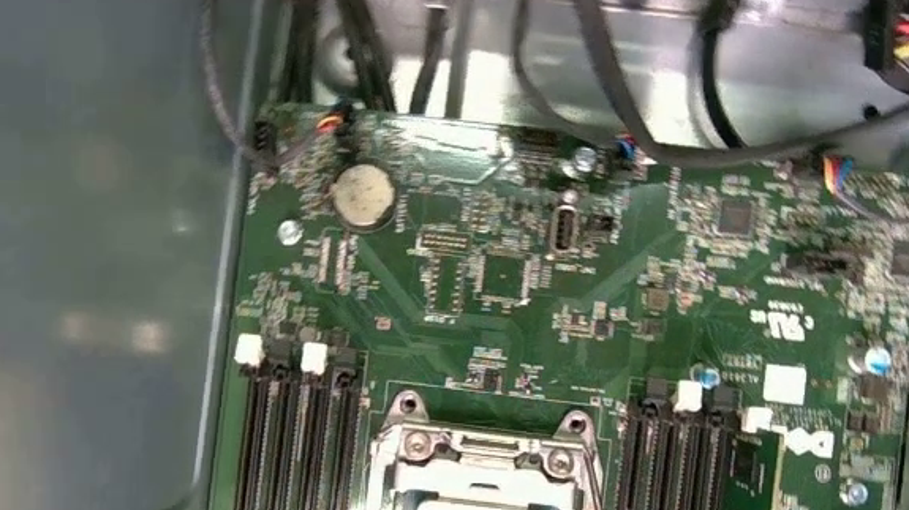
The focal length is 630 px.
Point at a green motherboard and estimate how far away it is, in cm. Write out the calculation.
Pixel: (519, 277)
Opposite edges: (222, 401), (908, 417)
Apparent size = √((908 − 222)² + (417 − 401)²) = 686 px
Actual size ≈ 22.7 cm
Distance from the camera = focal length × actual size / apparent size = 630 × 22.7 / 686 = 20.8 cm
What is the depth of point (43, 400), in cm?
12.3
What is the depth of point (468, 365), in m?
0.207
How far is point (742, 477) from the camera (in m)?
0.189
